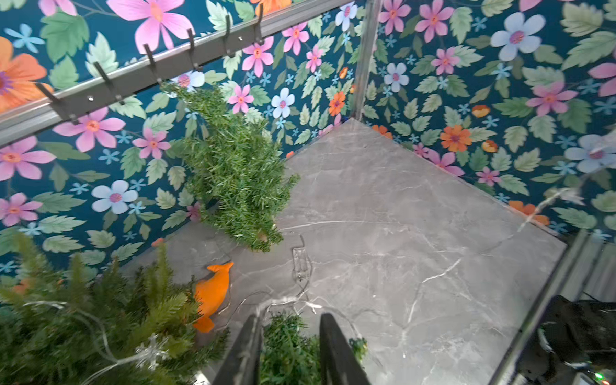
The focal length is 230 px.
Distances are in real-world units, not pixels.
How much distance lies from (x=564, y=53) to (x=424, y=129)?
0.34 m

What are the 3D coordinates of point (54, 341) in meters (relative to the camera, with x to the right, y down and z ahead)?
(-0.226, 0.125, 0.188)

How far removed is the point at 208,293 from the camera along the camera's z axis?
19.63 inches

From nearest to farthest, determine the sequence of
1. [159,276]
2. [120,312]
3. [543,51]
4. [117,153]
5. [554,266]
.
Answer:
[120,312] → [159,276] → [117,153] → [543,51] → [554,266]

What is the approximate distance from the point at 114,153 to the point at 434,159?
36.71 inches

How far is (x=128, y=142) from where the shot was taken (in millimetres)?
464

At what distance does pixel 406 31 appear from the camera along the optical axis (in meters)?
0.69

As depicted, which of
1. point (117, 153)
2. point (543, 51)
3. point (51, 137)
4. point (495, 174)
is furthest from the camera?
point (495, 174)

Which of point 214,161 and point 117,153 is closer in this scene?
point 214,161

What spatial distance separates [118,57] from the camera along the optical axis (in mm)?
379

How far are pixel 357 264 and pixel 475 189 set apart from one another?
0.45m

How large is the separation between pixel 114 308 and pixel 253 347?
269 millimetres

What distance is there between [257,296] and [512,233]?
0.68m

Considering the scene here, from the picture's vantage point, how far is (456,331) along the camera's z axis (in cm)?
50.5

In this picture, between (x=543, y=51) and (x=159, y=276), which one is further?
(x=543, y=51)

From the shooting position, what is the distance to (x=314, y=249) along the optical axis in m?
0.62

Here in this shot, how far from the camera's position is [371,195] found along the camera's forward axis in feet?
2.38

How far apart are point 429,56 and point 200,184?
69.9 centimetres

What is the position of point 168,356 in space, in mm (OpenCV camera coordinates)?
(-140, 154, 220)

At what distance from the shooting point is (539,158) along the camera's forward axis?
63.6cm

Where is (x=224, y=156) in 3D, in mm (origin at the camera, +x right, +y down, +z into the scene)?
(-142, -56, 380)

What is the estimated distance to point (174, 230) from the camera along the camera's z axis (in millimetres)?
664
